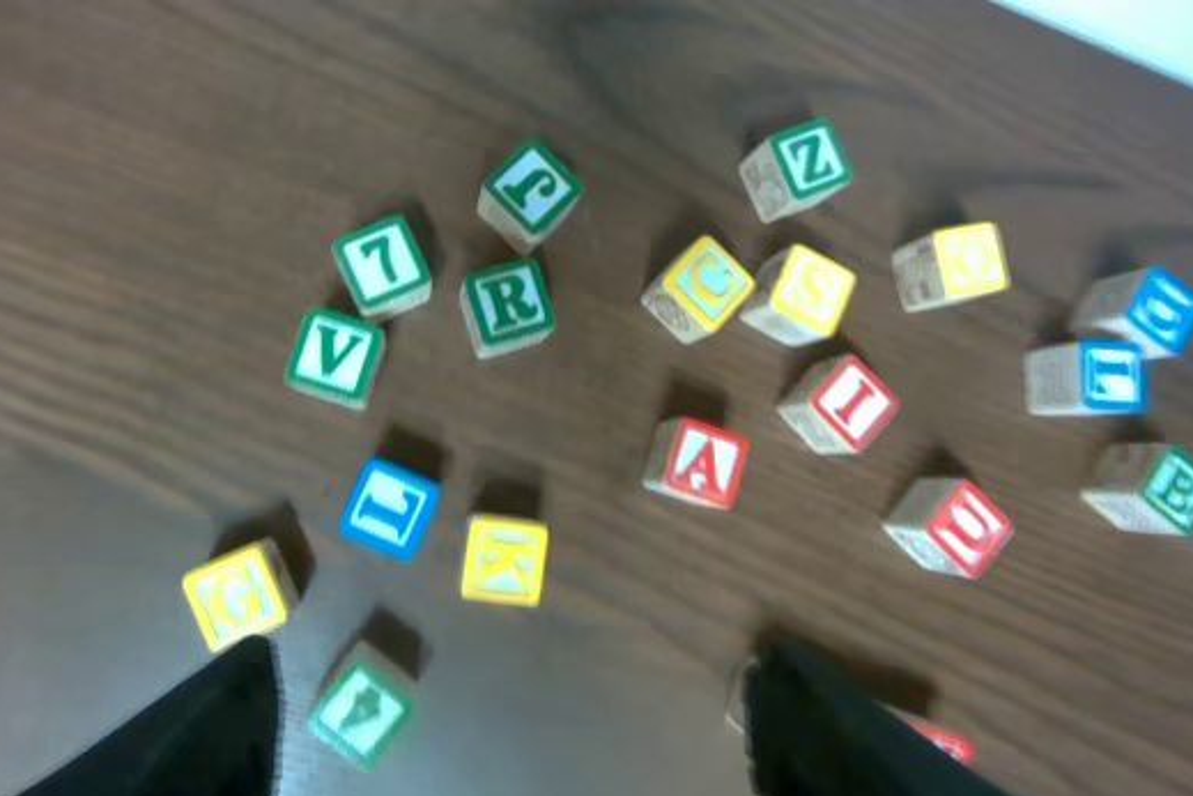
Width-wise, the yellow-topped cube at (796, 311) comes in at 3.5 cm.
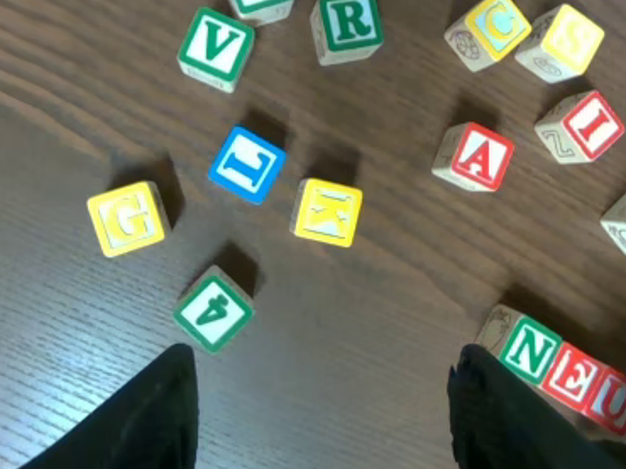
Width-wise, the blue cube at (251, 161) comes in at 3.0 cm.
